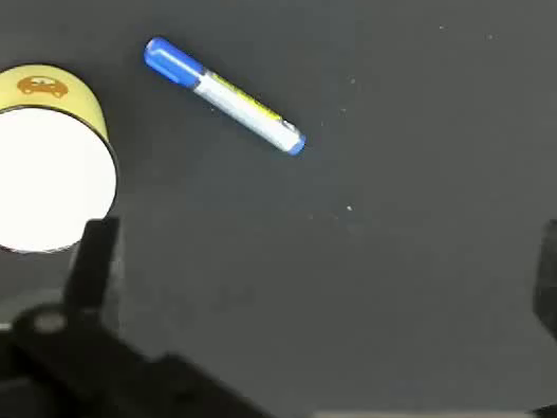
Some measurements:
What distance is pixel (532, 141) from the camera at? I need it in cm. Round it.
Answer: 61 centimetres
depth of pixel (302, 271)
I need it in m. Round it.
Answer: 0.62 metres
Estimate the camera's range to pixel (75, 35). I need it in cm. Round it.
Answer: 47 centimetres
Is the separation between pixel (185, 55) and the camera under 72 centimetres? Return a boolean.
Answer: true
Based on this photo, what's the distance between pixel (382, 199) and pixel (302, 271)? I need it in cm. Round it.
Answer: 8 centimetres
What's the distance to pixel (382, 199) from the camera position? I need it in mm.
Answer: 602 millimetres
